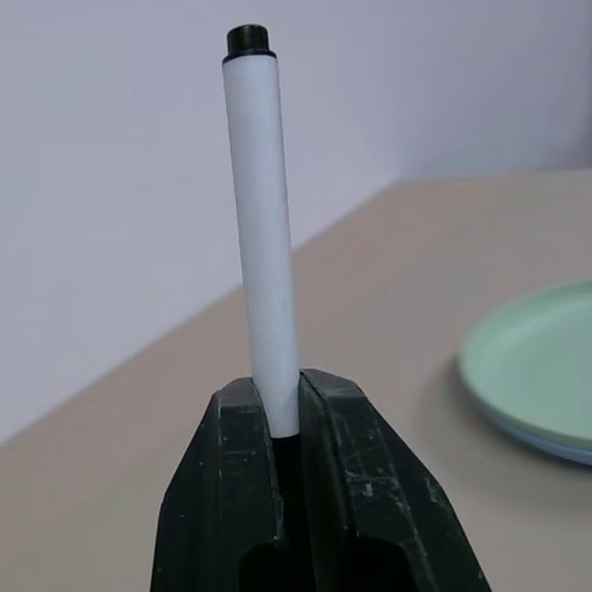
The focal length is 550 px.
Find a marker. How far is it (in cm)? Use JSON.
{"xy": [247, 64], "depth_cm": 8.3}
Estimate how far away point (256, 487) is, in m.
0.065
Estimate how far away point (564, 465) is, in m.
0.300
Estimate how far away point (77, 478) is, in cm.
46.2
